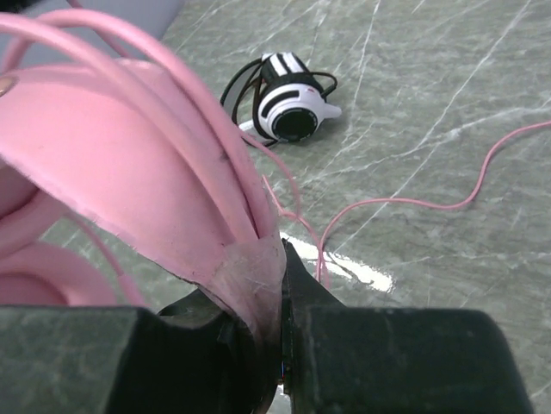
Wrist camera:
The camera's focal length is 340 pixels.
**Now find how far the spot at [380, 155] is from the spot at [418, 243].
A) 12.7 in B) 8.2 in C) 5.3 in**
C

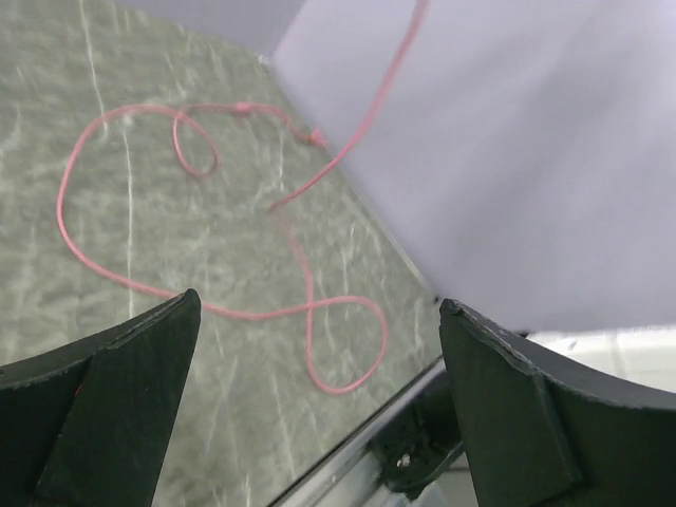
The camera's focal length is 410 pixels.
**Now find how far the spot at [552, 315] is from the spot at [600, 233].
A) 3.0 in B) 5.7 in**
B

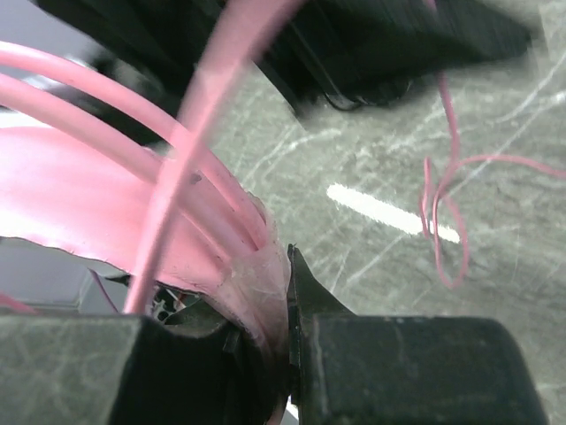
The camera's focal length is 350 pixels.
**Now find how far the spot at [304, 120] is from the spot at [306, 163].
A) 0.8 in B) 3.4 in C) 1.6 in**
B

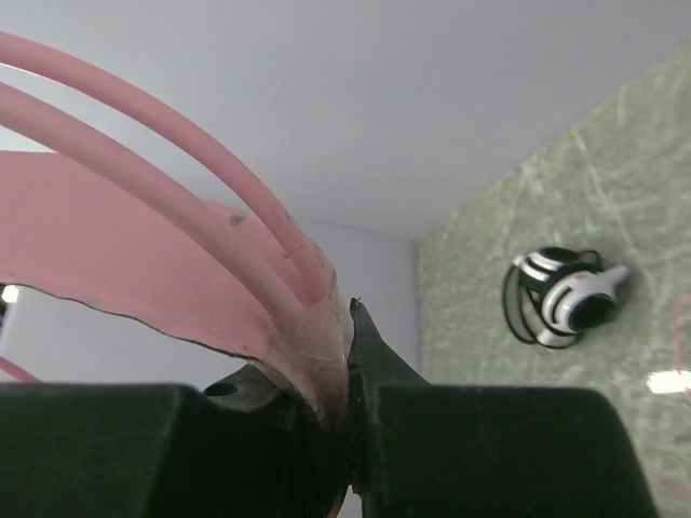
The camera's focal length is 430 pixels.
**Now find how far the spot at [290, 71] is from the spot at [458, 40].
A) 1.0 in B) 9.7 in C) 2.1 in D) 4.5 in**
B

